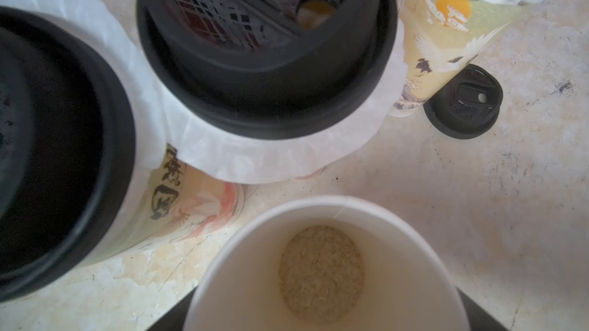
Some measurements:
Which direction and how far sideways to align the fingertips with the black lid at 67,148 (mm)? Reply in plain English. For the fingers to line up with the black lid at 67,148, the hand should shift 74 mm left.
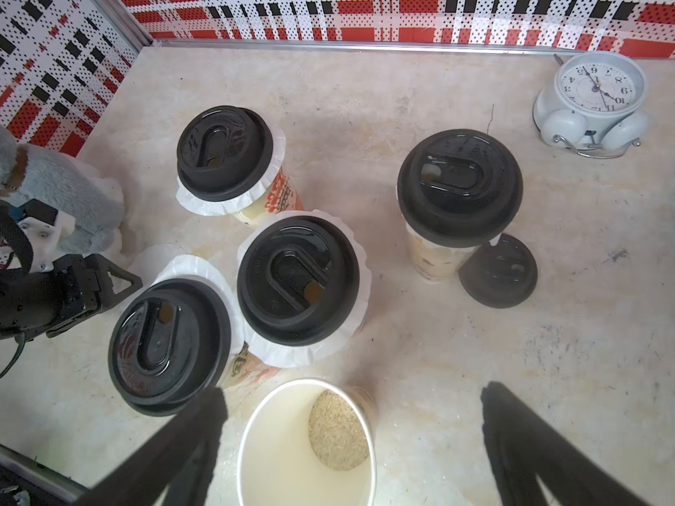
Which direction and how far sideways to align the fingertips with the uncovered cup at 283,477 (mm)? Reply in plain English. For the fingers to line up with the uncovered cup at 283,477, the hand should shift 51 mm left.
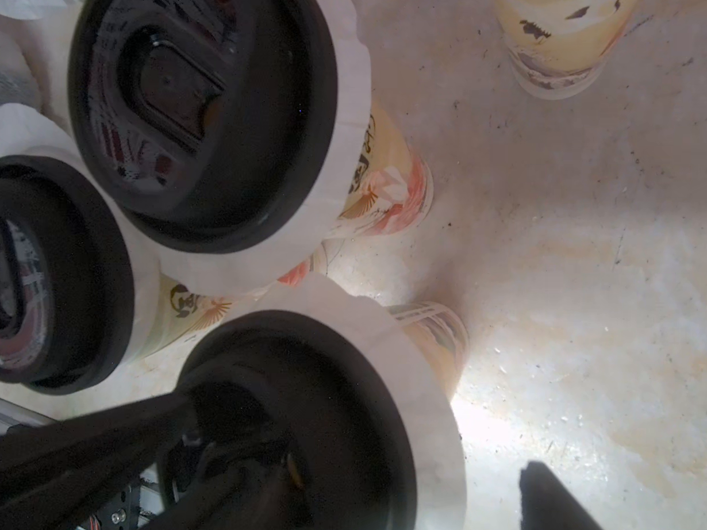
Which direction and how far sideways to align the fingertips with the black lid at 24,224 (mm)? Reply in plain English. For the fingers to line up with the black lid at 24,224, the hand should shift 128 mm left.
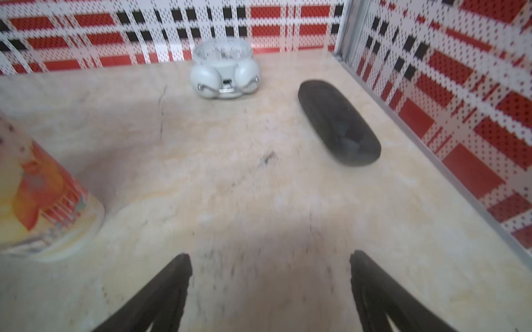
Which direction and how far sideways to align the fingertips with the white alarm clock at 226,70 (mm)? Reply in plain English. For the fingers to line up with the white alarm clock at 226,70, the hand should shift 70 mm left.
